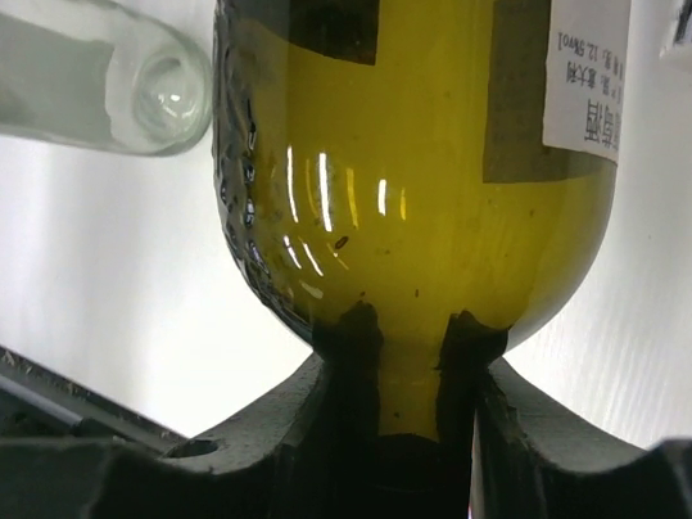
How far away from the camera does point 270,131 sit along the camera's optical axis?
91mm

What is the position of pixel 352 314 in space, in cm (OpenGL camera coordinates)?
(0.1, -0.9, -9.3)

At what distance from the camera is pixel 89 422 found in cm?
44.3

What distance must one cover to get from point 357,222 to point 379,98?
0.062ft

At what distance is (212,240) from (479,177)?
30.5 cm

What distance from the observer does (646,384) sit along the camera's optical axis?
0.22m

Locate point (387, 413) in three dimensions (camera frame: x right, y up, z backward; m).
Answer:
(0.008, -0.028, -0.098)

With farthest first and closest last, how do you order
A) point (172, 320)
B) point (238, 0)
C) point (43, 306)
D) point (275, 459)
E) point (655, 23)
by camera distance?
point (43, 306) > point (172, 320) > point (655, 23) > point (238, 0) > point (275, 459)

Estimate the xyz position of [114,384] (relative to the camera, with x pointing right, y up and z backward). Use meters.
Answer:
(-0.170, -0.094, -0.433)

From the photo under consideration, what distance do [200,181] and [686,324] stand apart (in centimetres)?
29.4

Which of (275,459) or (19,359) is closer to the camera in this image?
(275,459)

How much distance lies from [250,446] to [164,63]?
0.31 metres

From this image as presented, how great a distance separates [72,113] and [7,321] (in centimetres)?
29.0

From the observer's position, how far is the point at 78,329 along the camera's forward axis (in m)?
0.46

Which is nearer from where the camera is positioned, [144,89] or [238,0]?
[238,0]

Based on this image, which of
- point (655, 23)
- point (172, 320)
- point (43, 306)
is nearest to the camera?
point (655, 23)

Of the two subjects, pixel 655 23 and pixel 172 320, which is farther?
pixel 172 320

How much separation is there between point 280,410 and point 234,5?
67mm

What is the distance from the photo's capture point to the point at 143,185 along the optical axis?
0.41 meters

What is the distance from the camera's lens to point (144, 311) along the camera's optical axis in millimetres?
411

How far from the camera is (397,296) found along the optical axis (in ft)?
0.29

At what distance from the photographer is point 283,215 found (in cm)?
9.3

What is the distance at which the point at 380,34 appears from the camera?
8.2cm
